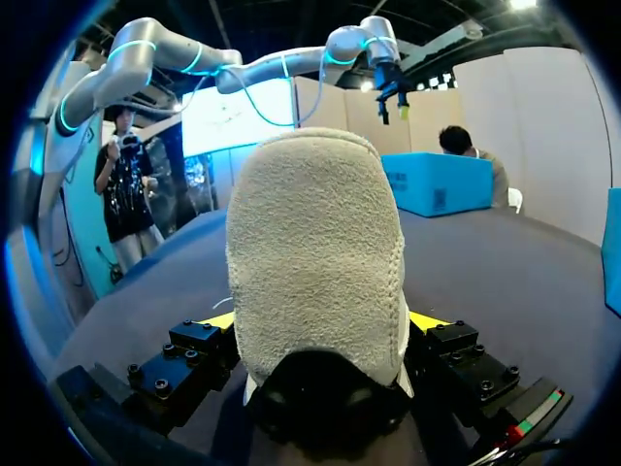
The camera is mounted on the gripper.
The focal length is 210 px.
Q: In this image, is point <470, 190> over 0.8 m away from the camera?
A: No.
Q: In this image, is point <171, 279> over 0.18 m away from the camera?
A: Yes.
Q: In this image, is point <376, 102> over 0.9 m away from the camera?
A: Yes.
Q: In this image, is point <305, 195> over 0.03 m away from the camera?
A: Yes.
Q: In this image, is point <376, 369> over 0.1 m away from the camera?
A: No.
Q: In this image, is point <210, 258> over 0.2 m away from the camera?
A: Yes.
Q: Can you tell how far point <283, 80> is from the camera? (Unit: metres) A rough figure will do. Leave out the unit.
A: 1.47
